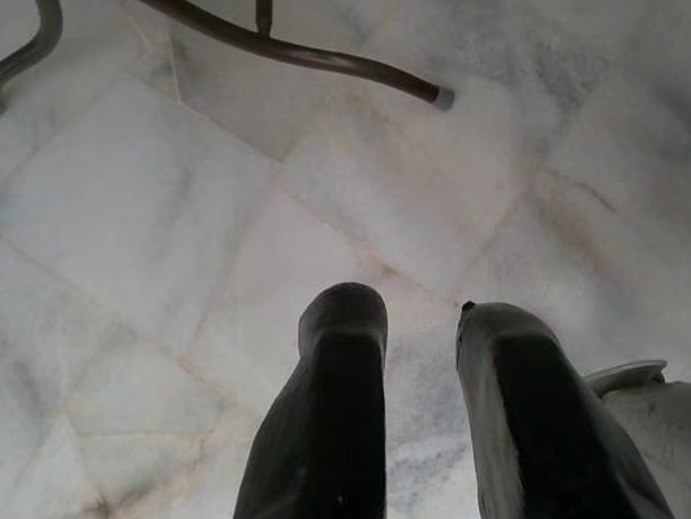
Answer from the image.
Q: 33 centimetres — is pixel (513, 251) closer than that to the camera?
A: no
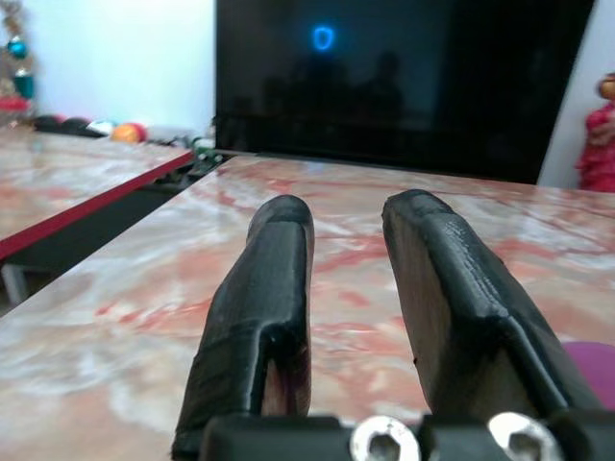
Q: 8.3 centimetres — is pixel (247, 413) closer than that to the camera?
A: yes
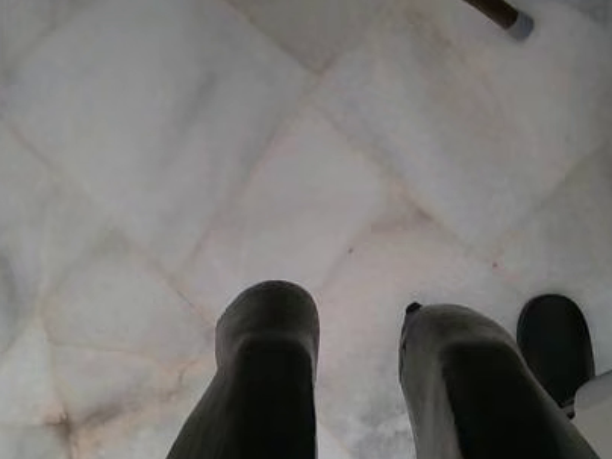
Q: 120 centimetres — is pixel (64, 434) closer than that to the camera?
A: yes
